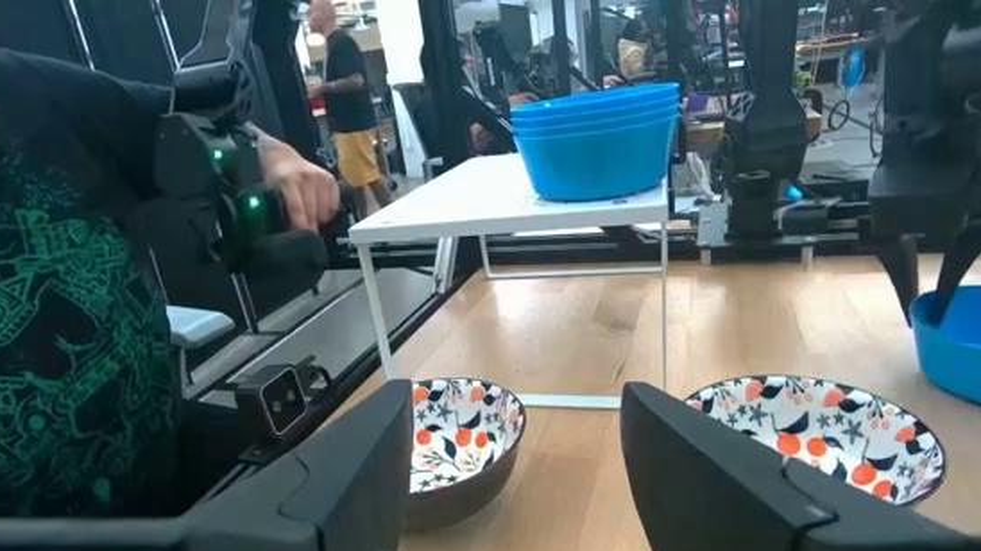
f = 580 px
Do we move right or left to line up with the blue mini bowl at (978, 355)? Hmm, right.
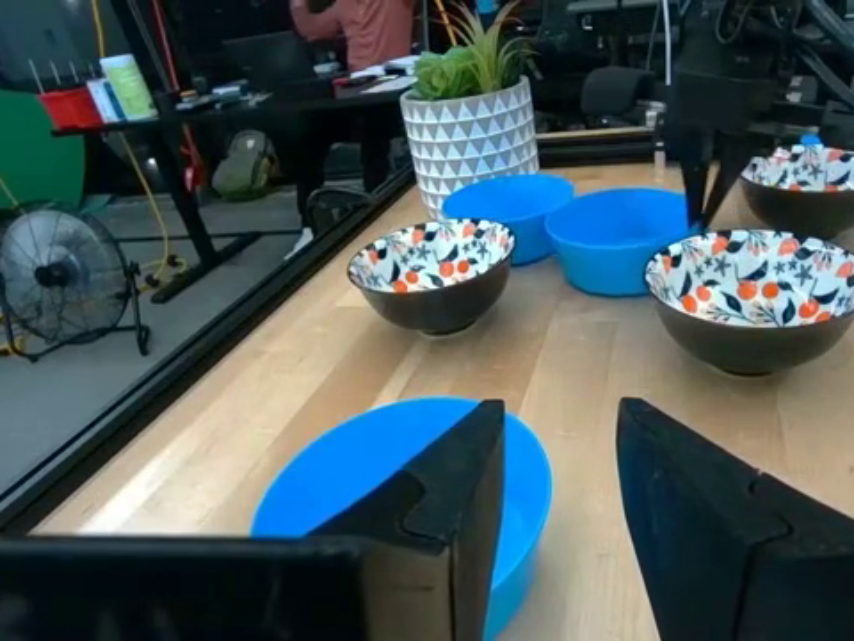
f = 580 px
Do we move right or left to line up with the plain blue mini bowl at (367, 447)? Hmm, left.
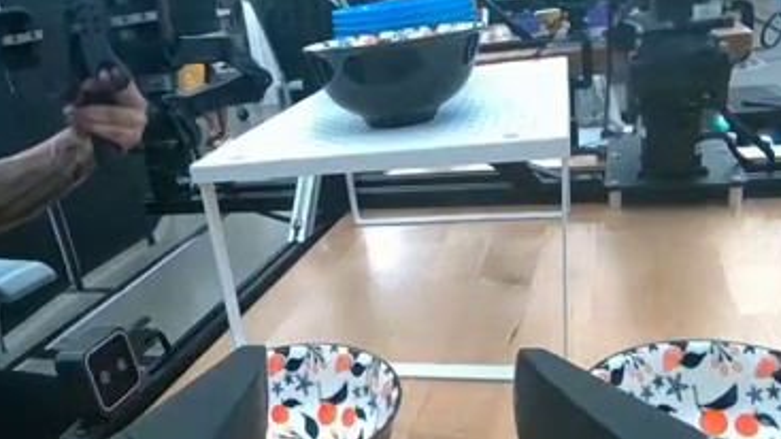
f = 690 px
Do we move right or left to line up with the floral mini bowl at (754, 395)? Hmm, right.
